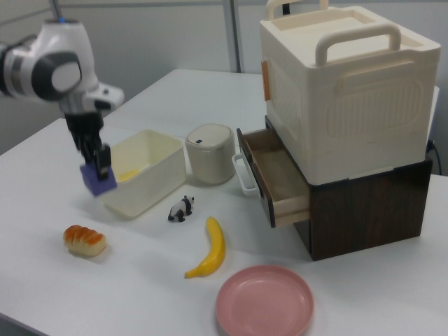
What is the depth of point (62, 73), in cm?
75.8
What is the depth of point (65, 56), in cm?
76.5
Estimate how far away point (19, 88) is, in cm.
74.7
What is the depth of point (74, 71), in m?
0.782
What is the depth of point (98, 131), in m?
0.911
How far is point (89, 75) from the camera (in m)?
0.847
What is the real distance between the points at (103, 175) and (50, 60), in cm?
30.3
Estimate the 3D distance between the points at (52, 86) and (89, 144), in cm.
20.1
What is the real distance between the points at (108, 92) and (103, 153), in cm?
13.1
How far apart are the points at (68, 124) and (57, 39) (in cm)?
19.3
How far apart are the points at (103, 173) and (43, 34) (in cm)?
32.2
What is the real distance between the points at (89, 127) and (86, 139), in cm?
4.5
